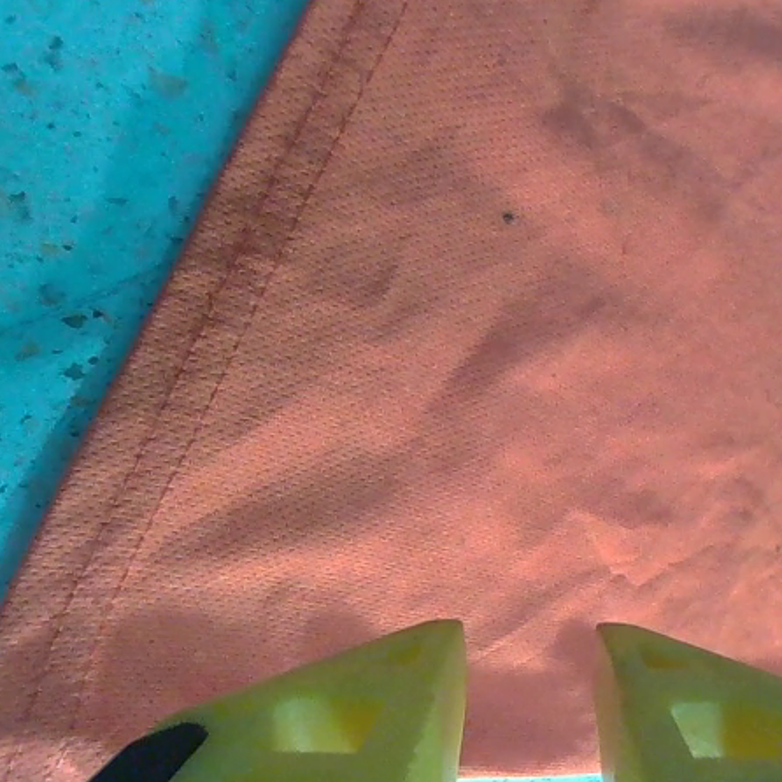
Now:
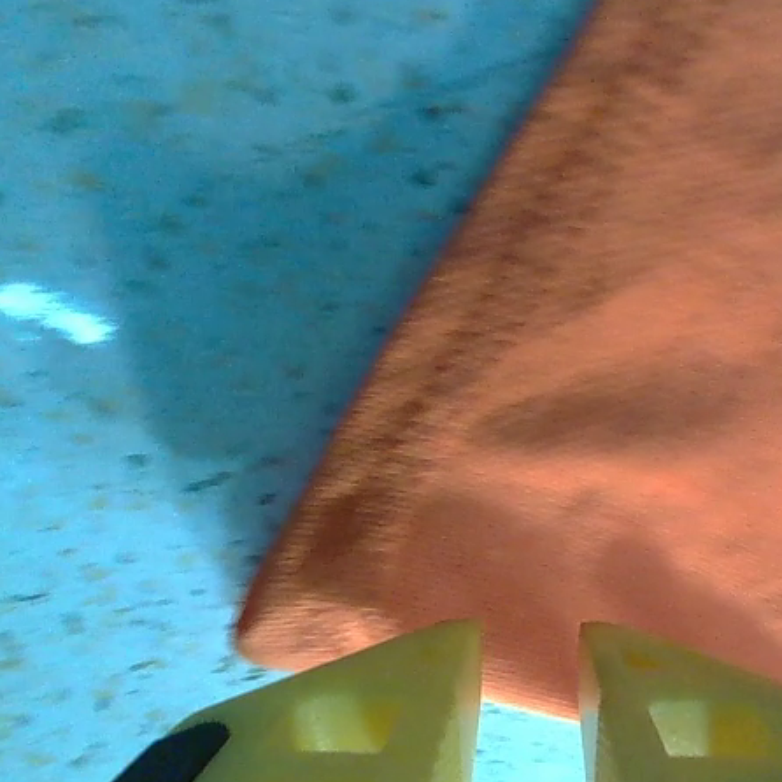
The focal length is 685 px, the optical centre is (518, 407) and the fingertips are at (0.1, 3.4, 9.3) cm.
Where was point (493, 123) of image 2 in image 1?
[130, 318]
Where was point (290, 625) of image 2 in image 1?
out of view
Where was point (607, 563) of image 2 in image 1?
[311, 639]
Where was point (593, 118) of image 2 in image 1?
[218, 290]
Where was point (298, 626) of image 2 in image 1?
out of view
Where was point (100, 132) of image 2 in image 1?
out of view
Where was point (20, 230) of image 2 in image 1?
out of view
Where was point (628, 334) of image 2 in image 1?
[287, 447]
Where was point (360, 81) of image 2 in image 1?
out of view
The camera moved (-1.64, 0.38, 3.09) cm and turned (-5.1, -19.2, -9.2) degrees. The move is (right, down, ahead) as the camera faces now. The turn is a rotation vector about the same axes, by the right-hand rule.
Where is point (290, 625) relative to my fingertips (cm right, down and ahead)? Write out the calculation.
Same point in image 1: out of view, so can't triangulate
Depth by eye ≈ 10.7 cm
Right of the camera = (x - centre x) · depth / focal length = (290 - 518) · 10.7 / 685 = -3.6 cm
Down from the camera = (y - centre y) · depth / focal length = (625 - 407) · 10.7 / 685 = 3.4 cm
Offset = (right, down, depth) - fingertips = (-3.6, 3.4, 10.7) - (0.1, 3.4, 9.3) = (-3.7, 0.0, 1.4) cm
Would the fingertips close on that exact spot? maybe
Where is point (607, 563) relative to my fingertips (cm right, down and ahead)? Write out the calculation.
Same point in image 1: (311, 639)
Lens distortion: small
Corrected for the turn = (311, 639) rotated by (5.1, 19.2, 9.2) degrees = (521, 548)
Parallax in x = 521 - 607 = -86 px
Pixels from centre = 521 - 518 = 3 px
Depth = (focal length · move right - pixels from centre · move ahead) / parallax = (685 · (-1.64) - 3 · 3.09) / (-86) = (-1123.4 - 9.27) / (-86) = -1132.67 / (-86) = 13.2 cm
Right of the camera = (x - centre x) · depth / focal length = (607 - 518) · 13.2 / 685 = 1.7 cm
Down from the camera = (y - centre y) · depth / focal length = (563 - 407) · 13.2 / 685 = 3.0 cm
Offset = (right, down, depth) - fingertips = (1.7, 3.0, 13.2) - (0.1, 3.4, 9.3) = (1.6, -0.4, 3.9) cm
Would the fingertips close on that exact spot? no
